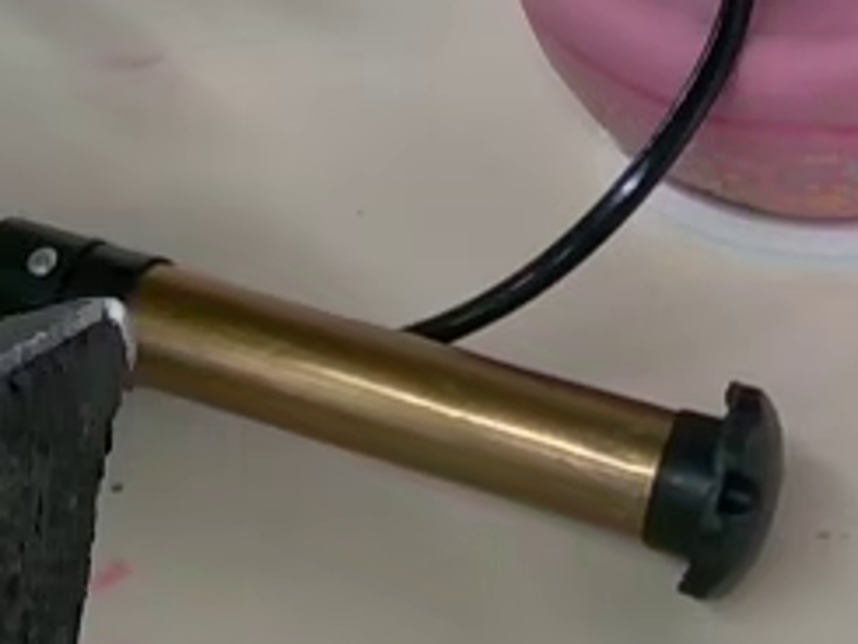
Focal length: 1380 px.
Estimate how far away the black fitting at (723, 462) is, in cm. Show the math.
Real size ≈ 4.3 cm
Edges: (687, 591), (746, 386)
Apparent size = √((746 - 687)² + (591 - 386)²) = 213 px
Distance from the camera = focal length × real size / apparent size = 1380 × 4.3 / 213 = 27.9 cm
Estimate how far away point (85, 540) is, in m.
0.09
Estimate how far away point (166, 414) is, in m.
0.33
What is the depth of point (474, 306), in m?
0.31
